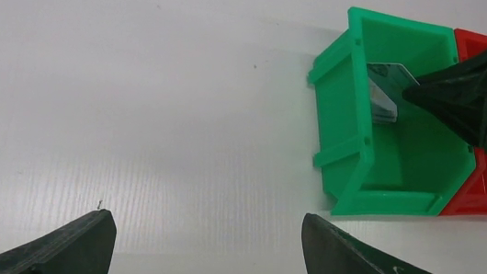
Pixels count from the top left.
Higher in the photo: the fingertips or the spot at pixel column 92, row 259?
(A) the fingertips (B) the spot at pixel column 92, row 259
A
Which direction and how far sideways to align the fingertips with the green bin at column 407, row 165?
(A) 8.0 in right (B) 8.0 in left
A
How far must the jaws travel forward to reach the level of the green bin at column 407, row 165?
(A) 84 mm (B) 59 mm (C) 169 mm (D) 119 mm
C
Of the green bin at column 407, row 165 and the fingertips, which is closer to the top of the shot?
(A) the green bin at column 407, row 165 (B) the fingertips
A
